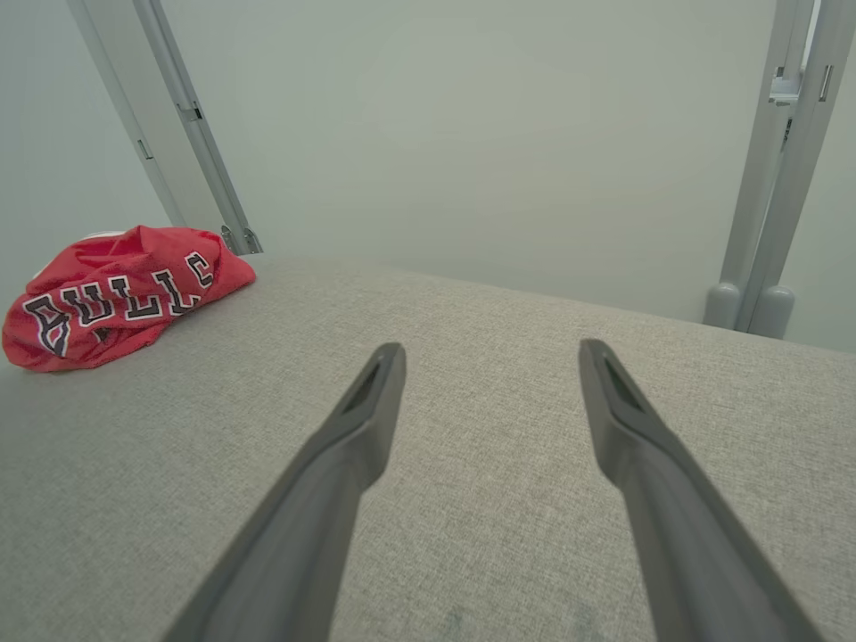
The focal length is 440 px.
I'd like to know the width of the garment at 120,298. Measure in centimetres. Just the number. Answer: 9.8
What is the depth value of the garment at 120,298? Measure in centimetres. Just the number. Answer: 33.4
